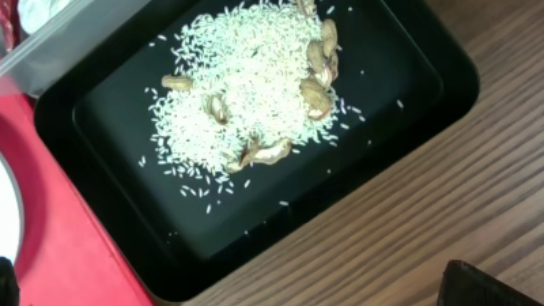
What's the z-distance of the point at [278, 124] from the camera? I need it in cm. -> Approximately 33.1 centimetres
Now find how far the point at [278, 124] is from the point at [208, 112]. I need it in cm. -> Approximately 5.3 centimetres
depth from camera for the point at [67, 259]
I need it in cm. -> Approximately 36.3 centimetres
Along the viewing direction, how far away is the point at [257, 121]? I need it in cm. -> Approximately 33.2 centimetres
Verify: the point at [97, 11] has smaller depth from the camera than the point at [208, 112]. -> Yes
